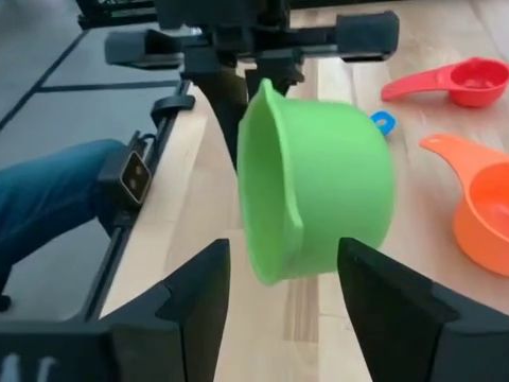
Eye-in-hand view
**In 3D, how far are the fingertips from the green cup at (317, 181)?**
31mm.

